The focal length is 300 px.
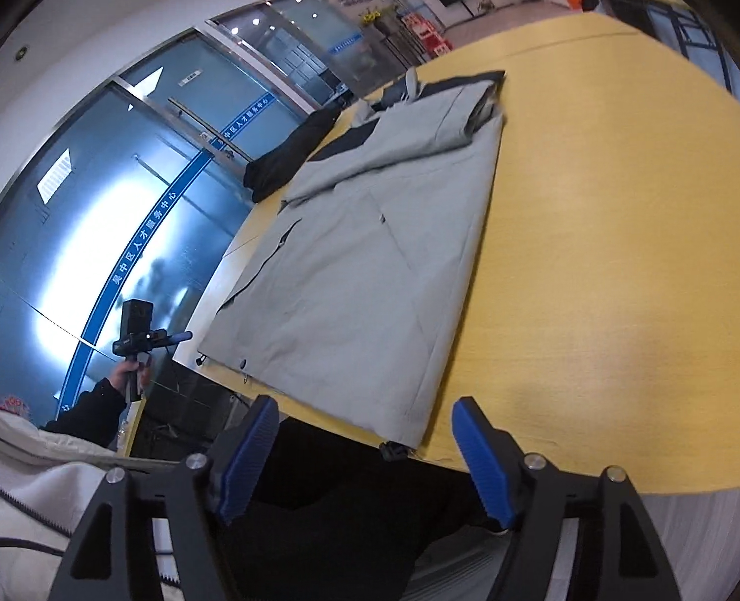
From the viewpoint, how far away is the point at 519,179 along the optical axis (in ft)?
0.836

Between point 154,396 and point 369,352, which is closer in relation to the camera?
point 369,352

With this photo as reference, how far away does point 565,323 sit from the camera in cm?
16.1

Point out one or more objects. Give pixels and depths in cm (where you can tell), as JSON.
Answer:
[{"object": "black folded garment", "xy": [288, 151], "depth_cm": 88.1}, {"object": "table", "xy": [623, 280]}, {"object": "cream coat", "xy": [41, 477]}]

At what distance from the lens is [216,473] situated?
0.063m

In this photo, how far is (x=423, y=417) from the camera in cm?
17.6

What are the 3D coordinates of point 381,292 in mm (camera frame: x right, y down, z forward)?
(10, -7, 264)

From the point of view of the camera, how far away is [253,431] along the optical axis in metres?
0.084

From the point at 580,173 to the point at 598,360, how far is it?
0.572ft

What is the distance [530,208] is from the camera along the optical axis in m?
0.227

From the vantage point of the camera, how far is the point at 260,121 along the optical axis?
2.009m

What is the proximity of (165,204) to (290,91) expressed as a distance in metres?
1.518

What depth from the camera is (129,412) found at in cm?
102.0

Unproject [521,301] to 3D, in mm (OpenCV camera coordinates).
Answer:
(104, 0, 191)

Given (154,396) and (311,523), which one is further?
(154,396)

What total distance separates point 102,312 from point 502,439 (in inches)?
71.51

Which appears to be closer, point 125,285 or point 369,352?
point 369,352

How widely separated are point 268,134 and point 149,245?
1296mm
